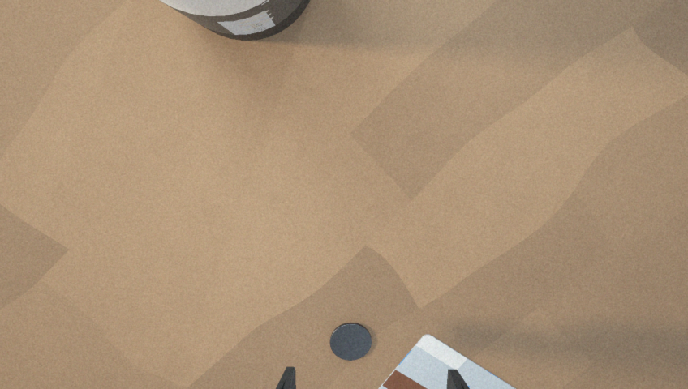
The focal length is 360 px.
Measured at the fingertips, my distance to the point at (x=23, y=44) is 215 mm.
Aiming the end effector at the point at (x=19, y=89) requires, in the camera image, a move up.
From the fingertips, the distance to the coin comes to 49 mm.
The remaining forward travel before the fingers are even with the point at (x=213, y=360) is 46 mm.
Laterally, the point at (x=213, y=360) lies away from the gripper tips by 85 mm left.
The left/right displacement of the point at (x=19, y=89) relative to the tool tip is 162 mm left.
